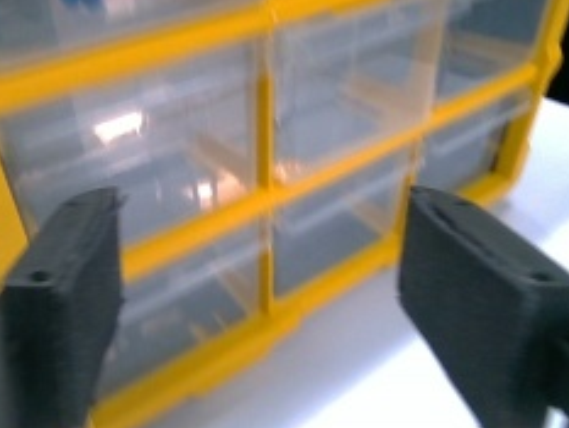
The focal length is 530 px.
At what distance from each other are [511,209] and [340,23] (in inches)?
11.18

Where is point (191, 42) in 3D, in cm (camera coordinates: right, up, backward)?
(-3.5, 6.4, -19.2)

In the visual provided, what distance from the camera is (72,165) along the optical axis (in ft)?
0.625

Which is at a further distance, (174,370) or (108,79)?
(174,370)

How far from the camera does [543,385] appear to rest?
0.259ft

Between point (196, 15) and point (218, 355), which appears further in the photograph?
point (218, 355)

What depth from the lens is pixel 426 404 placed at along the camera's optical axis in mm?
317

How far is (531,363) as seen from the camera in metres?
0.078

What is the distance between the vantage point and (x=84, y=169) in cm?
19.6

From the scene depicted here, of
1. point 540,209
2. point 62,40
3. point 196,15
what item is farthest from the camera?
point 540,209

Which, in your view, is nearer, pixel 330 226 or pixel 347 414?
pixel 347 414

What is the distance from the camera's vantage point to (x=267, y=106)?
24.5 centimetres

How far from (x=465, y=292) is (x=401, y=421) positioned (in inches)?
9.70

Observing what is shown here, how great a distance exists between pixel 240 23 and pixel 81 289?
0.508ft

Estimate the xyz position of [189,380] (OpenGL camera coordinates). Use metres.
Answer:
(-0.054, -0.092, -0.293)

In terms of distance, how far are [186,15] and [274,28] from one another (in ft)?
0.139

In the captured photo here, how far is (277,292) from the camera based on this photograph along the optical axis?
13.08 inches

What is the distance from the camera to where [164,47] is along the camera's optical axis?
0.607ft

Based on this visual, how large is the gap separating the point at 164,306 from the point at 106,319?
190mm

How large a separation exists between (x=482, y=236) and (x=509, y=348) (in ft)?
0.058

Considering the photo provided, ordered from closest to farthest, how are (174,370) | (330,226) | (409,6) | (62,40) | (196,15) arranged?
(62,40) < (196,15) < (409,6) < (174,370) < (330,226)

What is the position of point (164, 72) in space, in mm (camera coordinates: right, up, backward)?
(-45, 53, -191)

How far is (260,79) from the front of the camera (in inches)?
9.15
